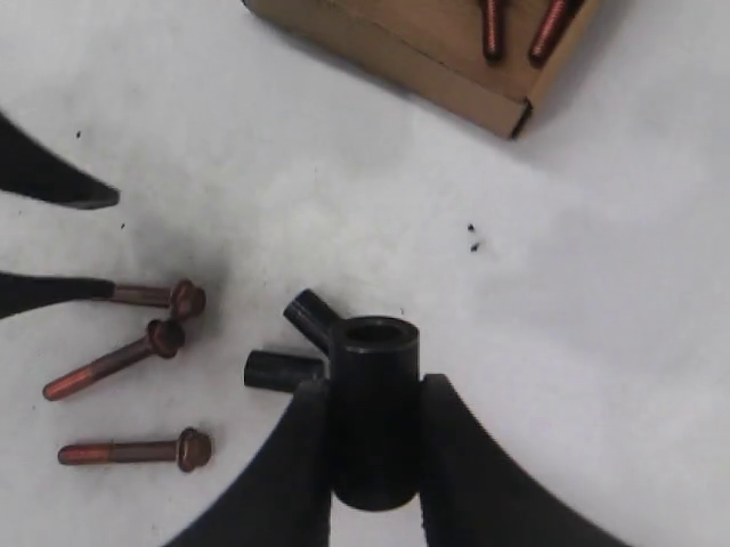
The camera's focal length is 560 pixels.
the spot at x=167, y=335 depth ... 26 cm.
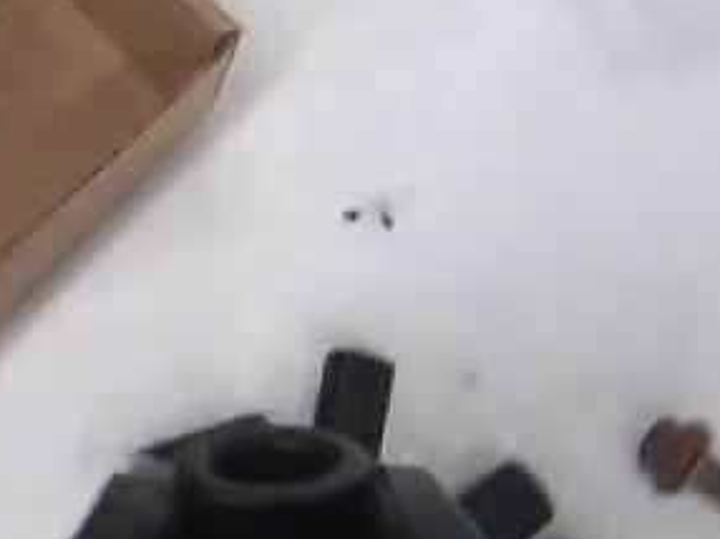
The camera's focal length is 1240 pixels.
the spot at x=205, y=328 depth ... 34 cm.
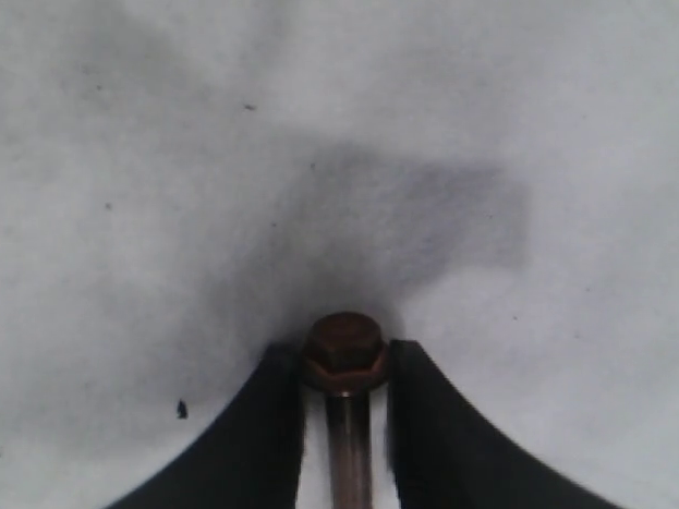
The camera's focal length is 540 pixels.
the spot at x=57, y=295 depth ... 10 cm.
